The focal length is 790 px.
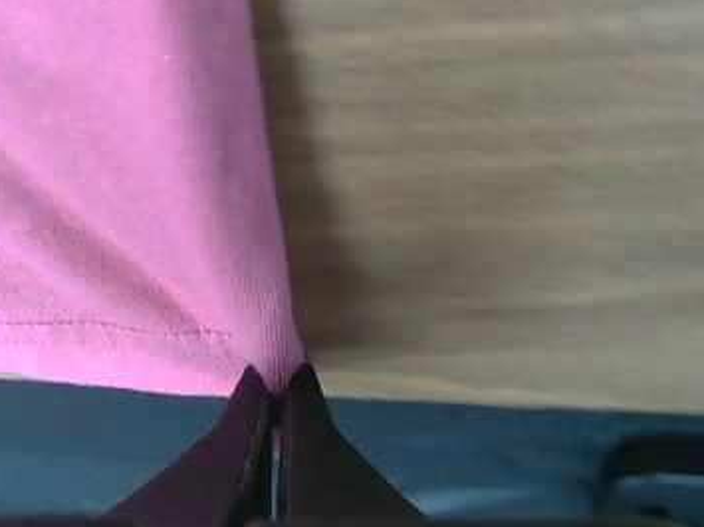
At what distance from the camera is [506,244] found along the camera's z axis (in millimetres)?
122

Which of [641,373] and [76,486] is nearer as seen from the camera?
[641,373]

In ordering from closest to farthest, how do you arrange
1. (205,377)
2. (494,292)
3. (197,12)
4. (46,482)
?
(197,12) < (494,292) < (205,377) < (46,482)

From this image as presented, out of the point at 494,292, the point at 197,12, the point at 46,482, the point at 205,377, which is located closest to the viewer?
the point at 197,12

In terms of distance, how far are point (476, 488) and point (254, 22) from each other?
127mm

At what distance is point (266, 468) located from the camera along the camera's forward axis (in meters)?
0.10

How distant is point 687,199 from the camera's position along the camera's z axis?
0.11 metres

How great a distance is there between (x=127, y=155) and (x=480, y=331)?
6.7 centimetres

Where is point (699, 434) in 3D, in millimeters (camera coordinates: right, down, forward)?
(70, 35, 161)

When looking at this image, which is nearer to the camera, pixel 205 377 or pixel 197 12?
pixel 197 12

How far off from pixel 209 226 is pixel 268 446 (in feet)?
0.12

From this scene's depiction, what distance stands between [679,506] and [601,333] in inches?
2.64

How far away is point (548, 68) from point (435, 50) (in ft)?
0.05

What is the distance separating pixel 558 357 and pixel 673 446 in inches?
1.67

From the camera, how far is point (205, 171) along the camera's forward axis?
0.11m

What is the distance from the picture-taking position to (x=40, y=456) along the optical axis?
20.2 cm

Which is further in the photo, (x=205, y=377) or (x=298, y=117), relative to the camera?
(x=205, y=377)

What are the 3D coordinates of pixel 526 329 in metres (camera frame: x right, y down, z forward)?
(0.030, 0.011, 0.137)

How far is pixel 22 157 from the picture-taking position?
11.9 cm

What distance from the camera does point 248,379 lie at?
5.26 inches

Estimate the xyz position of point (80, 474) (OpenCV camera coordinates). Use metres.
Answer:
(-0.074, 0.058, 0.208)

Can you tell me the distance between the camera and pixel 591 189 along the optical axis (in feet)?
0.37

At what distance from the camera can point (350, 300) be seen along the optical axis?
0.14m
